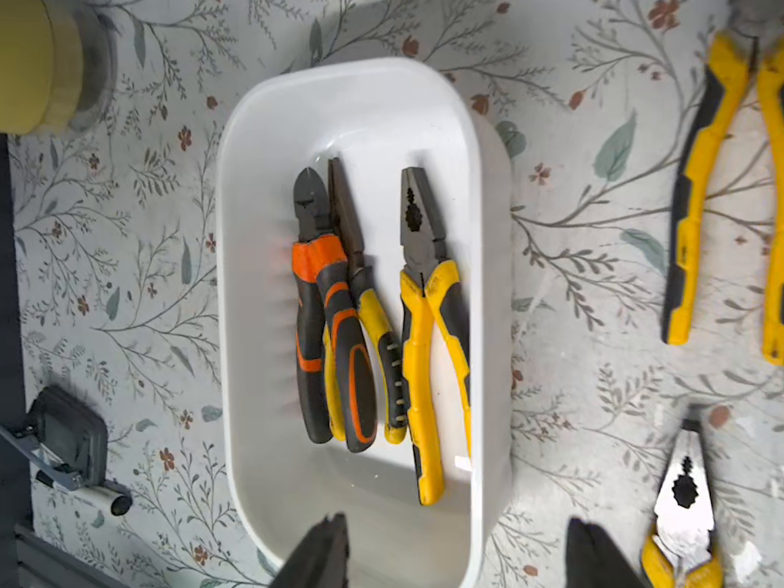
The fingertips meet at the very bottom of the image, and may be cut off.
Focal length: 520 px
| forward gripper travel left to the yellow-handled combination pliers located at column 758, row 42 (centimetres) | 15.6 |
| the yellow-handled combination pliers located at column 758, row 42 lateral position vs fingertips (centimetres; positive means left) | -11.5 |
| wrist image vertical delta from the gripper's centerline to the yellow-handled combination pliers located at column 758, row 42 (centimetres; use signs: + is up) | +6.7 |
